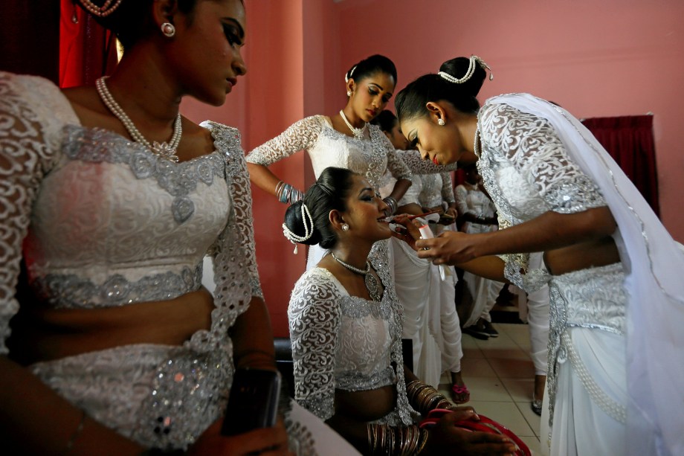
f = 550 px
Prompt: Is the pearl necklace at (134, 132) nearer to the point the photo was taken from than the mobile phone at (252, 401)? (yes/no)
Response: no

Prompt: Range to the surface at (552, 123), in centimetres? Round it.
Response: 123 cm

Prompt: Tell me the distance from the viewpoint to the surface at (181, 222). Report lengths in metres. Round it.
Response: 0.89 m

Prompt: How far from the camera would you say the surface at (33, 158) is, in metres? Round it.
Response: 0.76 m

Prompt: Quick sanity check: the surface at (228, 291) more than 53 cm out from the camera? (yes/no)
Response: yes

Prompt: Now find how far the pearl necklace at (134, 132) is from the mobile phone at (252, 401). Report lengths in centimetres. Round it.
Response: 47 cm

